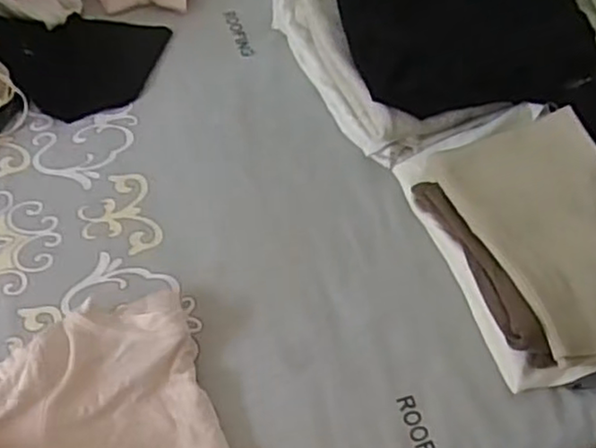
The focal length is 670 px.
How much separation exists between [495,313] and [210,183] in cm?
31.8

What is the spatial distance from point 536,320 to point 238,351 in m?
0.259

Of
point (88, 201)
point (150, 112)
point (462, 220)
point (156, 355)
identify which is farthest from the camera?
point (150, 112)

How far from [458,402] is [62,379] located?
13.19 inches

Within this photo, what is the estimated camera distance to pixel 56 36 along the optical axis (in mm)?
823

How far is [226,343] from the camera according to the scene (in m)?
0.600

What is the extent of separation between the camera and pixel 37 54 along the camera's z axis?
2.602ft

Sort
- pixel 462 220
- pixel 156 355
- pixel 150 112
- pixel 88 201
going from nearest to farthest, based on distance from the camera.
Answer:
1. pixel 156 355
2. pixel 462 220
3. pixel 88 201
4. pixel 150 112

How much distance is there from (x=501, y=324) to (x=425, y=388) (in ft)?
0.280

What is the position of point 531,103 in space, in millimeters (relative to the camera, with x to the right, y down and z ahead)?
(248, -124, 720)

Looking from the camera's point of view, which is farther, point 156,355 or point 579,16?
point 579,16

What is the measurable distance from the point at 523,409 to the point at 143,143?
47.9 centimetres

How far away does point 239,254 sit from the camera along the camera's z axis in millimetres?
652

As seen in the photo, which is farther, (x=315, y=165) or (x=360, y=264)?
(x=315, y=165)

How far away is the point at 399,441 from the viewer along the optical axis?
1.768 feet

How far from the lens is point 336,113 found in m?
0.760

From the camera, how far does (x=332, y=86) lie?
0.770 m

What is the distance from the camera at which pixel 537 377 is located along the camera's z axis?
55.1 centimetres

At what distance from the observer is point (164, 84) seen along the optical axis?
802 millimetres

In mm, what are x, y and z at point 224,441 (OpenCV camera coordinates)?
(-60, 178, 529)

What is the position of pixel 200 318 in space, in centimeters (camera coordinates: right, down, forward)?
(-9.1, 8.9, 61.9)

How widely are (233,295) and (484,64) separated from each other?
368 millimetres

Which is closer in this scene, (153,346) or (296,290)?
(153,346)
